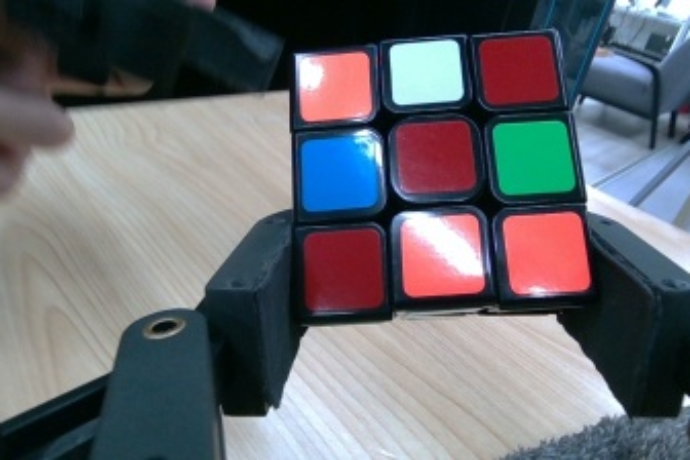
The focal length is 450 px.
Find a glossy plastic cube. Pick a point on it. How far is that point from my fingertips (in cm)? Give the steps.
Where the fingertips would meet: at (432, 239), depth ≈ 11.2 cm
Glossy plastic cube: at (436, 167), depth ≈ 8.8 cm
Forward = object depth - fingertip depth = 8.8 - 11.2 = -2.4 cm
Right of the fingertips ≈ -0.1 cm
Down from the fingertips ≈ -1.6 cm
Distance = √(forward² + right² + down²) = √((-2.4)² + (-0.1)² + (-1.6)²) = 2.9 cm
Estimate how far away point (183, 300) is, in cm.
24.3
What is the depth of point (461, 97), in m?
0.09
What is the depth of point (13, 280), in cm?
23.4
